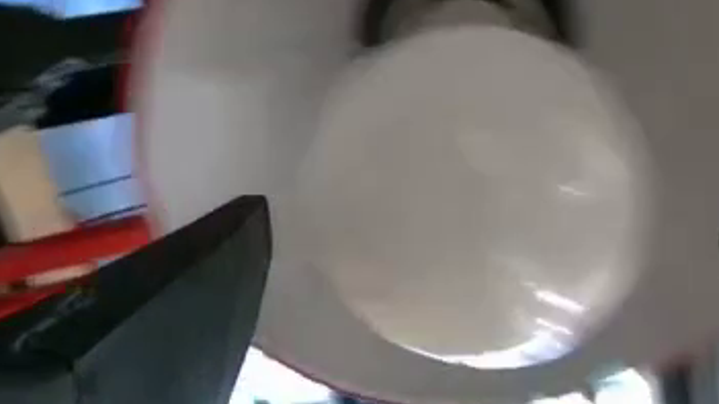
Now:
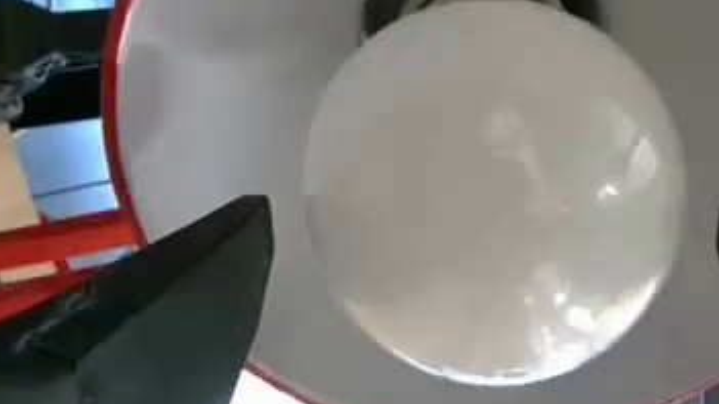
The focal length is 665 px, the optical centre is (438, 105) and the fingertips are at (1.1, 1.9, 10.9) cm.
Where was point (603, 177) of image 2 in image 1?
[572, 181]
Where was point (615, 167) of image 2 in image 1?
[583, 172]
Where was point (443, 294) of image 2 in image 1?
[426, 279]
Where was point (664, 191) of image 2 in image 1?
[631, 193]
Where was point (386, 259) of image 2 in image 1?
[375, 251]
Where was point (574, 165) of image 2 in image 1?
[544, 171]
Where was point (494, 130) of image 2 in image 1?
[468, 143]
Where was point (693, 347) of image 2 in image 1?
[682, 318]
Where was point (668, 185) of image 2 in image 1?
[634, 188]
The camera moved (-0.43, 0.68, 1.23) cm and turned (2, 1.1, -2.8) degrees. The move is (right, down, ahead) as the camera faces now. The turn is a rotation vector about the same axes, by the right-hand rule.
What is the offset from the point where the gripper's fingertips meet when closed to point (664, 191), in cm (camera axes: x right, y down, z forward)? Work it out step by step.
Same point in image 1: (631, 193)
Lens distortion: small
Without the rotation = (631, 193) rotated by (-2, -1.1, 2.8) degrees = (613, 225)
Shift in x = 613 - 664 = -51 px
Pixels from centre = 613 - 438 = 175 px
Depth = (focal length * move right - pixels from centre * move ahead) / shift = (665 * (-0.43) - 175 * 1.23) / (-51) = (-285.95 - 215.25) / (-51) = -501.2 / (-51) = 9.8 cm
Right of the camera = (x - centre x) * depth / focal length = (664 - 438) * 9.8 / 665 = 3.3 cm
Down from the camera = (y - centre y) * depth / focal length = (191 - 105) * 9.8 / 665 = 1.3 cm
Offset = (right, down, depth) - fingertips = (3.3, 1.3, 9.8) - (1.1, 1.9, 10.9) = (2.2, -0.6, -1.1) cm
Would the fingertips close on that exact spot? maybe
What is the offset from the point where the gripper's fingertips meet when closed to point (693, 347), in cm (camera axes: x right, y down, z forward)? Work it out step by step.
Same point in image 1: (682, 318)
Lens distortion: small
Without the rotation = (682, 318) rotated by (-2, -1.1, 2.8) degrees = (659, 354)
Shift in x = 659 - 693 = -34 px
Pixels from centre = 659 - 438 = 221 px
Depth = (focal length * move right - pixels from centre * move ahead) / shift = (665 * (-0.43) - 221 * 1.23) / (-34) = (-285.95 - 271.83) / (-34) = -557.78 / (-34) = 16.4 cm
Right of the camera = (x - centre x) * depth / focal length = (693 - 438) * 16.4 / 665 = 6.3 cm
Down from the camera = (y - centre y) * depth / focal length = (347 - 105) * 16.4 / 665 = 6.0 cm
Offset = (right, down, depth) - fingertips = (6.3, 6.0, 16.4) - (1.1, 1.9, 10.9) = (5.2, 4.1, 5.5) cm
Would the fingertips close on that exact spot? no
